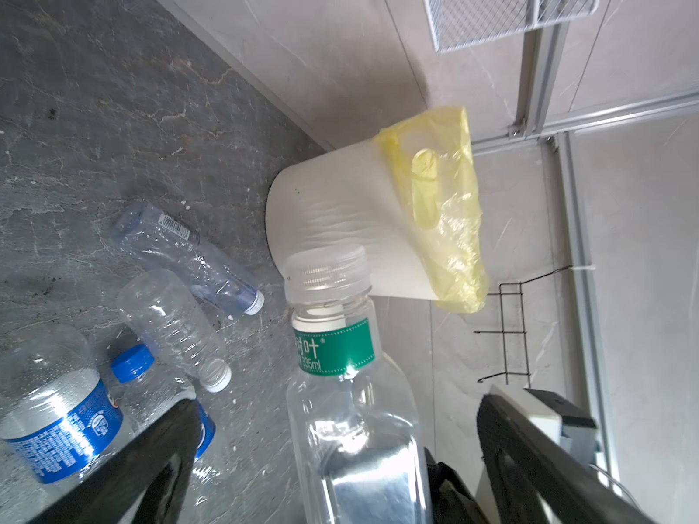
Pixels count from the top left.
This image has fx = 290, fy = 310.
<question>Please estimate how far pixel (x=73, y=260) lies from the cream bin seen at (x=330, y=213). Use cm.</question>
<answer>Best guess: 27.2 cm.</answer>
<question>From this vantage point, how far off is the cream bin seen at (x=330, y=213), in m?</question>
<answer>0.403 m, roughly.</answer>
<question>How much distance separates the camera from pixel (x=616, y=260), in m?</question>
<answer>It's roughly 0.572 m from the lens.</answer>
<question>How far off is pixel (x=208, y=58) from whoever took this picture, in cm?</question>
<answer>I'd say 37.7 cm.</answer>
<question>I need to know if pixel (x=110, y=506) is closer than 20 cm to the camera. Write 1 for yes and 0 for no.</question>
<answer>1</answer>
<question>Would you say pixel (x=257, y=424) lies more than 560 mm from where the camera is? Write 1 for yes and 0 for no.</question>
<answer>0</answer>
